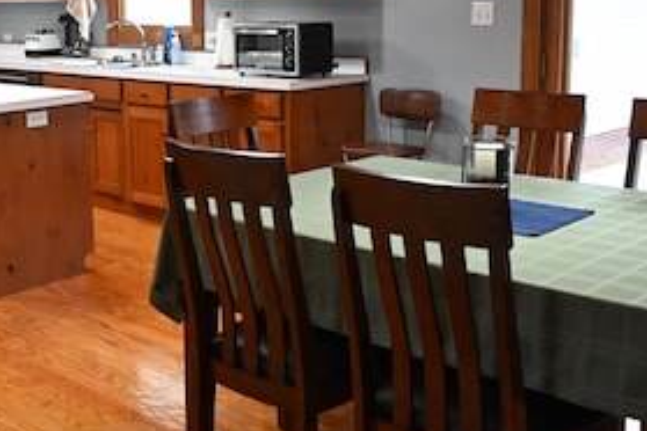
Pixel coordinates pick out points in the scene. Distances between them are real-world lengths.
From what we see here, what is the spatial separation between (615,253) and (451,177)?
0.89 m

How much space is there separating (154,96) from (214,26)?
0.80 meters

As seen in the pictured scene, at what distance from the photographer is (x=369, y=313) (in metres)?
2.33

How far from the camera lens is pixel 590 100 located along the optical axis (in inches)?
186

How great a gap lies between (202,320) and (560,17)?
2.72m

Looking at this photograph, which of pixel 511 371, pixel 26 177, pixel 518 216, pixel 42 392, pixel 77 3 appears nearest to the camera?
pixel 511 371

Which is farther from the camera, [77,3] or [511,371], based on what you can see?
[77,3]

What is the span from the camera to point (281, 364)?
244 cm

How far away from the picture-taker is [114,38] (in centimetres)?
668

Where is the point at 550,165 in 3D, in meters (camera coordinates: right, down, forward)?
(0.76, -0.18, 3.40)

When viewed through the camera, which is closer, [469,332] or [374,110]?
[469,332]

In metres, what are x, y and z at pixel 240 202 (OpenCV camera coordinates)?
(-0.20, -0.03, 2.29)

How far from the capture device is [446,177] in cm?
315

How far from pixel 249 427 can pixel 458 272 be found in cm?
138

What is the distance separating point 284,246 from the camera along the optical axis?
7.41ft

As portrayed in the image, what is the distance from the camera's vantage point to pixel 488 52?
4.85 meters

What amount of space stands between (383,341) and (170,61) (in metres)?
4.14

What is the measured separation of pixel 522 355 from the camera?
6.91ft

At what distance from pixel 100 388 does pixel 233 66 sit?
276 cm

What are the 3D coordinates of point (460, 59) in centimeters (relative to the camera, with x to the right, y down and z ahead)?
(68, -80, 495)

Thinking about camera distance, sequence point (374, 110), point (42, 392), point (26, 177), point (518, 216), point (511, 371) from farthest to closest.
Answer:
point (374, 110)
point (26, 177)
point (42, 392)
point (518, 216)
point (511, 371)

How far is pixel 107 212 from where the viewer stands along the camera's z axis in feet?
19.3
